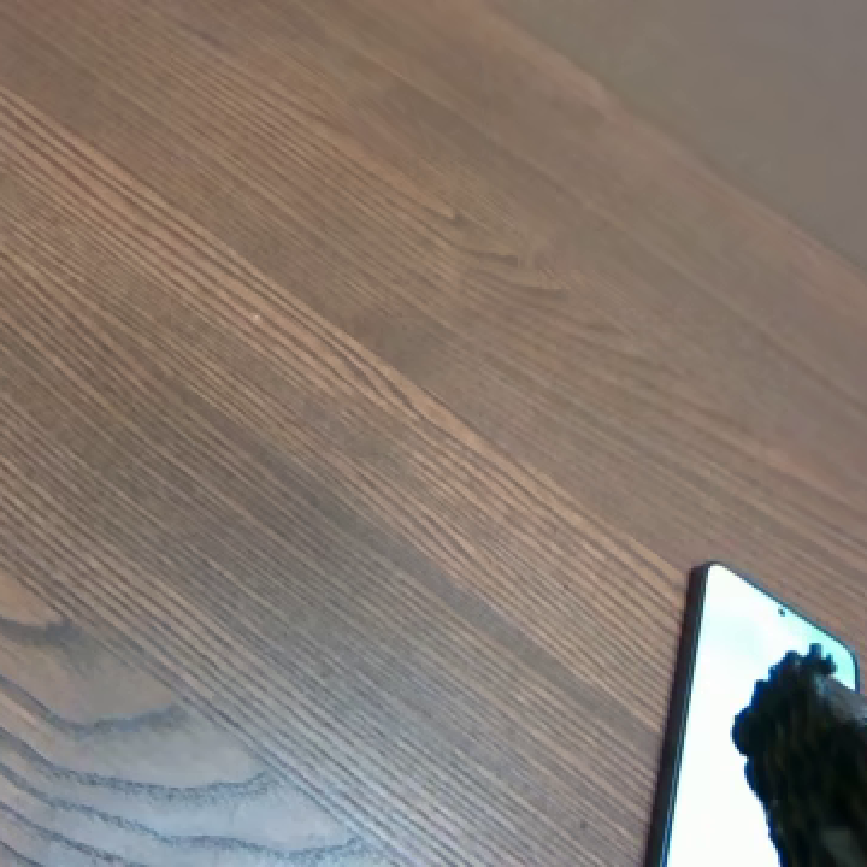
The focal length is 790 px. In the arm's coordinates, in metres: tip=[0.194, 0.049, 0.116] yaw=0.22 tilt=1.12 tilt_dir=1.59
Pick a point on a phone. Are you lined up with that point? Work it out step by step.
Phone: at (745, 627)
Going straight down, the gripper lands at: (116, 850)
Error right in the image ≈ 0.230 m
Error up in the image ≈ 0.090 m
Image right, in the arm's axes = (cos(yaw), sin(yaw)) = (cos(0.22), sin(0.22)) = (0.976, 0.218)
Image up, in the arm's axes = (-sin(yaw), cos(yaw)) = (-0.218, 0.976)
Move = error right × image right + error up × image up = 0.230 × (0.976, 0.218) + 0.090 × (-0.218, 0.976) = (0.205, 0.138) m
Goal = tip + move = (0.194, 0.049) + (0.205, 0.138) = (0.399, 0.187) m
Distance to move = √(0.205² + 0.138²) = 0.247 m
Lined up (within 0.02 m)? 0.247 ≥ 0.02, so no
